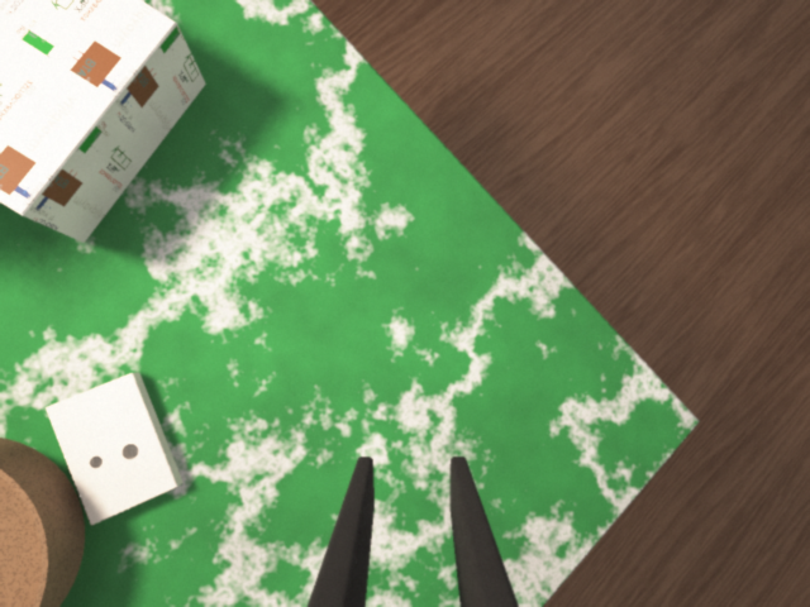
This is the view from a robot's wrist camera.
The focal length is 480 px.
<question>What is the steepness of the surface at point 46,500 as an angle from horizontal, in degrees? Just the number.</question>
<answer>90</answer>
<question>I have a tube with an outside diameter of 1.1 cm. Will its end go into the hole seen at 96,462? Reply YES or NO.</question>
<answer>NO.</answer>
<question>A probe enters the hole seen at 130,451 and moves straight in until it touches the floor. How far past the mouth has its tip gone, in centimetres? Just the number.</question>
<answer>0.7</answer>
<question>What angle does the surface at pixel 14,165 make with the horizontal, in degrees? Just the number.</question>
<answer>0</answer>
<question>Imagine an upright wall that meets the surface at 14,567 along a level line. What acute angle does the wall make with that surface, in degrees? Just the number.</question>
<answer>90</answer>
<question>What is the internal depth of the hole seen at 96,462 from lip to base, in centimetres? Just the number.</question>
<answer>0.5</answer>
